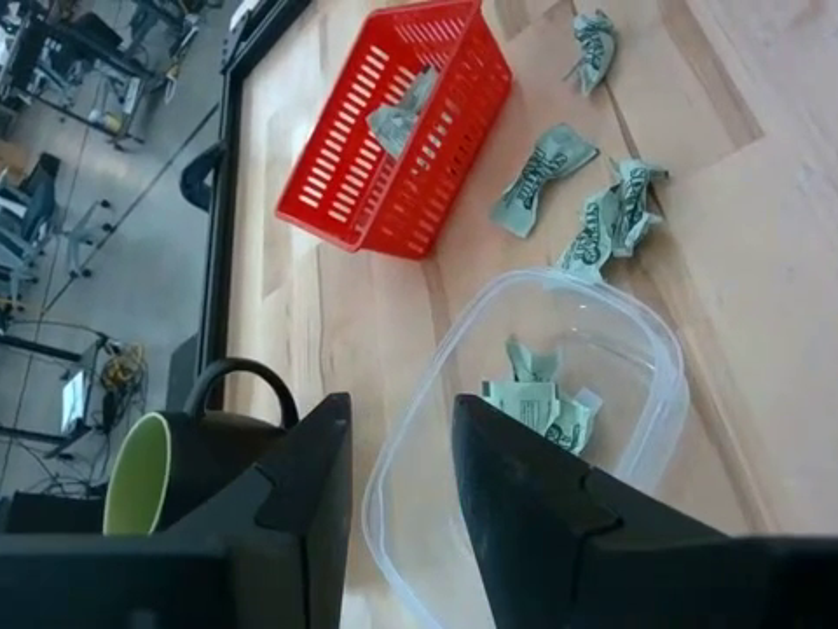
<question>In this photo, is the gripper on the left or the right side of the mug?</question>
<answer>right</answer>
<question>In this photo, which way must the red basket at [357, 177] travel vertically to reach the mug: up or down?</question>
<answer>down</answer>
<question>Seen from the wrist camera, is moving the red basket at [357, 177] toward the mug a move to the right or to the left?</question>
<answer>left</answer>
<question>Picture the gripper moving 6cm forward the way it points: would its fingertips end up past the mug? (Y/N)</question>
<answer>N</answer>
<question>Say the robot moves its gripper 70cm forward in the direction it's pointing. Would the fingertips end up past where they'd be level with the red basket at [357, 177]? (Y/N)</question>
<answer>Y</answer>
